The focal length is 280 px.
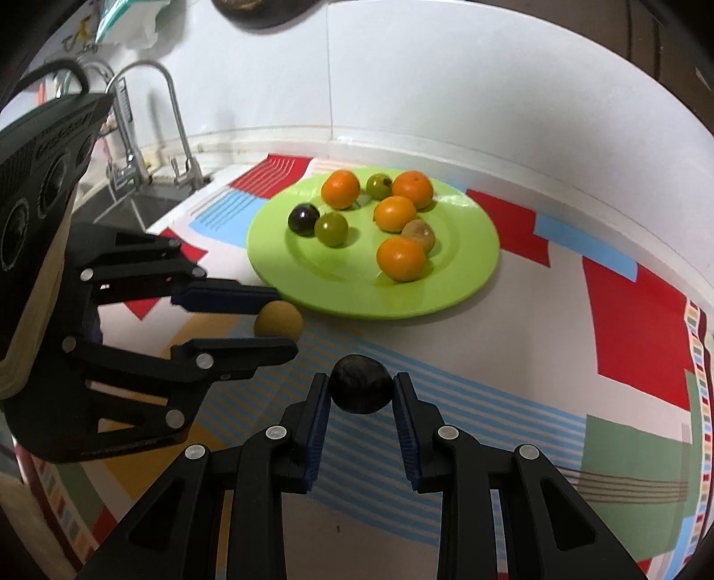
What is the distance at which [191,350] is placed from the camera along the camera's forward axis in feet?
0.302

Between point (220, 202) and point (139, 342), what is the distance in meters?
0.194

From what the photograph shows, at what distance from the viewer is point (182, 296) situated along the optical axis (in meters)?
0.111

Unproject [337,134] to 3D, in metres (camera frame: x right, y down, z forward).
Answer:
(-0.031, -0.228, 0.312)

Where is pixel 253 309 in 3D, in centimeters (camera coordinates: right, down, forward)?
(-5.7, 0.1, 13.9)

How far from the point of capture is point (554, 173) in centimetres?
22.2

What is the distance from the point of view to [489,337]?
0.560 ft

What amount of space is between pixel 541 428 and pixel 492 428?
1.35 inches

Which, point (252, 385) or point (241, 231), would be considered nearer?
point (252, 385)

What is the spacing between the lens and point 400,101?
247mm

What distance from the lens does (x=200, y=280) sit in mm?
118

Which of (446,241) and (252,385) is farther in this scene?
(446,241)

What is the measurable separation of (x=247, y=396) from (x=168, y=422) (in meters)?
0.078

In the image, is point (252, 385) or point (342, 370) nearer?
point (342, 370)

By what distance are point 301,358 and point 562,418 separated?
0.563 ft

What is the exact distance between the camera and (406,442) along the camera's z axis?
80 millimetres

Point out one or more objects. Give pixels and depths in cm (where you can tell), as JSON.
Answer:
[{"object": "green plate", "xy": [473, 267], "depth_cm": 19.0}, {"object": "black round fruit", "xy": [360, 390], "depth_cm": 10.2}, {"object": "sink", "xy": [128, 205]}, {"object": "faucet", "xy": [195, 174], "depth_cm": 34.6}]

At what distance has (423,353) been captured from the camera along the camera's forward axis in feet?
0.539
